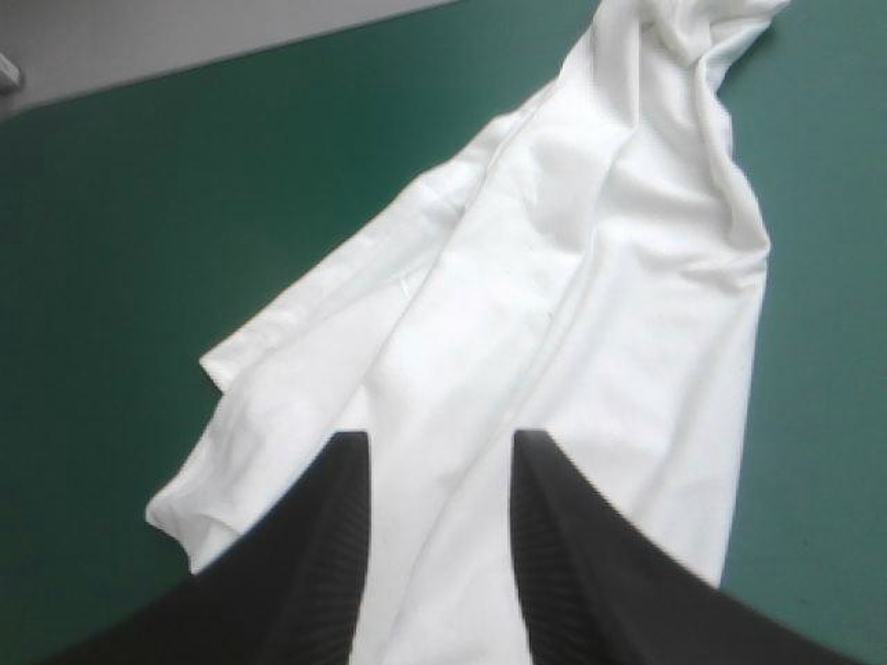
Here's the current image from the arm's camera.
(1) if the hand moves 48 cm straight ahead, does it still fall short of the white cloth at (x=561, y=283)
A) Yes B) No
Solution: B
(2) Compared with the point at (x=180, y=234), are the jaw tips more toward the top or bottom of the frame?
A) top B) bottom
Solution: B
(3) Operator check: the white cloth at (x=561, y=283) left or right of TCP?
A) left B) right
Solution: B
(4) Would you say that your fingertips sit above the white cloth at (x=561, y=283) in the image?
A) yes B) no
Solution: B
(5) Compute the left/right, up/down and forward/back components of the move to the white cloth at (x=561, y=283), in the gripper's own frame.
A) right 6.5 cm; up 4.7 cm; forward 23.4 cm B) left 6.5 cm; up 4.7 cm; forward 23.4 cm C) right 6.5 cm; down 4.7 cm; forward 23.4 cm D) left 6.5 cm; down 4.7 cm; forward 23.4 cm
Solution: C
